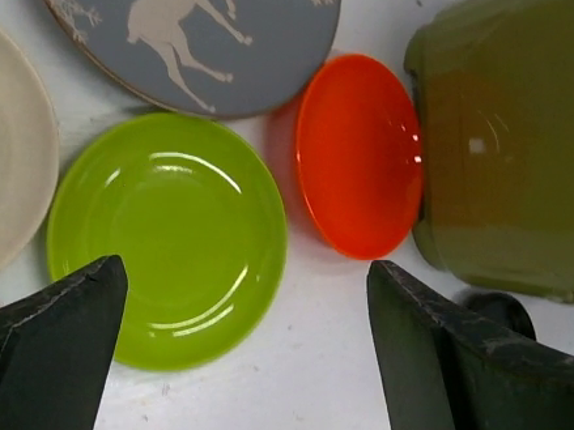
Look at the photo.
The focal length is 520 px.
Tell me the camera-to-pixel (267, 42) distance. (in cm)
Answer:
Roughly 35 centimetres from the viewpoint.
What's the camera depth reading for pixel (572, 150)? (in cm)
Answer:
Somewhere near 32 centimetres.
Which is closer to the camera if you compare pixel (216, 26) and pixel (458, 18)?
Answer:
Looks like pixel (216, 26).
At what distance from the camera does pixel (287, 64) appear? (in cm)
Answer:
About 35 centimetres.
